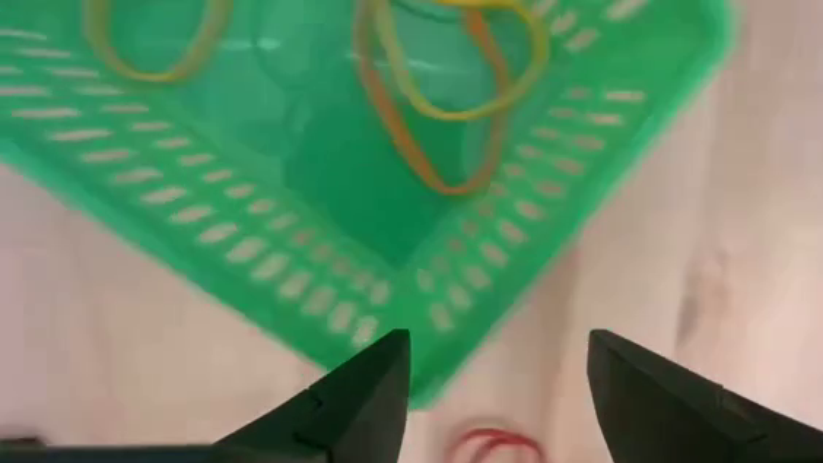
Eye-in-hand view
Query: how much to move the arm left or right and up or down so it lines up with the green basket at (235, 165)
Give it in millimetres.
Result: 79 to the left and 34 up
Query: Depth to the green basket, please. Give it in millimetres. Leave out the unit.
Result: 142
